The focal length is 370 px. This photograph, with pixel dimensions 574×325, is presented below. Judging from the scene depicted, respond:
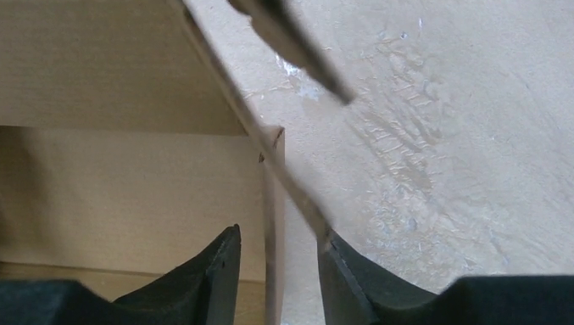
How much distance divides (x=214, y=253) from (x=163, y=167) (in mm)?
121

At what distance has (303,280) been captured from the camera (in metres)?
0.218

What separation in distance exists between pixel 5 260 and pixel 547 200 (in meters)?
0.332

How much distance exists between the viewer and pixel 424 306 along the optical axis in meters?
0.043

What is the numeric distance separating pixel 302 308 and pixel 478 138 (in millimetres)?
146

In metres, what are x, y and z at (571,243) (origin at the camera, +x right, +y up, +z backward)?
(0.167, -0.047, -0.215)

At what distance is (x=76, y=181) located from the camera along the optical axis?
0.218 m

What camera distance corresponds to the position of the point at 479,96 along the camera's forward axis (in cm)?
22.2

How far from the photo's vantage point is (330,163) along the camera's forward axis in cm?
22.2

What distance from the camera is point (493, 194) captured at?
0.716ft

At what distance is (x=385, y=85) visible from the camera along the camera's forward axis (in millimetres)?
223

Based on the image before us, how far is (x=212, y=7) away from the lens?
22.9cm

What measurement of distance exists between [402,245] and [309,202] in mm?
60

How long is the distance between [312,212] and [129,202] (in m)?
0.109

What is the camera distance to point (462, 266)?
21.6cm

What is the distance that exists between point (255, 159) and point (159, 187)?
5.9cm

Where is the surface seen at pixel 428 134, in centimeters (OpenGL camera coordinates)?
(8.5, 1.7, -22.1)

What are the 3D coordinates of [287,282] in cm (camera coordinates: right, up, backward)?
(0.0, -7.1, -21.8)
